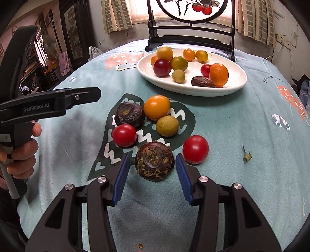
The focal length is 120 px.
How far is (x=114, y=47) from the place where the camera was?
1.180 meters

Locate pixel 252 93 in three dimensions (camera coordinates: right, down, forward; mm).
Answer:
(209, -70, 181)

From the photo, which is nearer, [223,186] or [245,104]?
[223,186]

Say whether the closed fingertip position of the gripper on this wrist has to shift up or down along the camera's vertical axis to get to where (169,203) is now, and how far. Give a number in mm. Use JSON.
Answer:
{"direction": "down", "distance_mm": 40}

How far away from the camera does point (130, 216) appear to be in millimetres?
93

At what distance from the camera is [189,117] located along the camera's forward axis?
0.165 meters

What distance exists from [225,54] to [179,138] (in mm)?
482

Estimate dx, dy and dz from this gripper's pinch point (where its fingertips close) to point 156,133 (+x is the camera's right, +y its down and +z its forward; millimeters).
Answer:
(3, -27, 30)

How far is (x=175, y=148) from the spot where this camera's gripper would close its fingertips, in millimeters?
29

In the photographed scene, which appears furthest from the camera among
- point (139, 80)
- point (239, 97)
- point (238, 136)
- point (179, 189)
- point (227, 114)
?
point (139, 80)

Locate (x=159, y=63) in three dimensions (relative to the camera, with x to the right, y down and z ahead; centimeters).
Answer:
(1.3, -12.9, 21.8)

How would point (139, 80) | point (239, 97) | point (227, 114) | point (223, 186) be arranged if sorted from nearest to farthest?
1. point (223, 186)
2. point (227, 114)
3. point (239, 97)
4. point (139, 80)

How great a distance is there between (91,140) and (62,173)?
7.3 centimetres

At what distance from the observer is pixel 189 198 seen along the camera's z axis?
0.219ft

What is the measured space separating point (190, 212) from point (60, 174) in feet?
0.584

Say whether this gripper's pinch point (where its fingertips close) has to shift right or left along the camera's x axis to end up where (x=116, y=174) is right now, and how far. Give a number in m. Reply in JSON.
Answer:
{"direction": "left", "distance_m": 0.030}

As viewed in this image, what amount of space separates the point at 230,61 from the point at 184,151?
0.956ft

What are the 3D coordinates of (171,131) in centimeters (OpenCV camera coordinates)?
(2.2, 0.6, 14.0)

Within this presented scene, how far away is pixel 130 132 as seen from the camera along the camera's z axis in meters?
0.139

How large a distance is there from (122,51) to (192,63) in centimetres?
36.5

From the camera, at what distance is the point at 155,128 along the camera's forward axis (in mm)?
164

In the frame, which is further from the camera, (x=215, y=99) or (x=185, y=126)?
(x=215, y=99)

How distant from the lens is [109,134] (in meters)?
0.166

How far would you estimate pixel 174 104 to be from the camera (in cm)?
18.7

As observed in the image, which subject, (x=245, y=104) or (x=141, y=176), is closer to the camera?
(x=141, y=176)

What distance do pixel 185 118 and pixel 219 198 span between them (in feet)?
0.388

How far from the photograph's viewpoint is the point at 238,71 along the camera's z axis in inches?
8.14
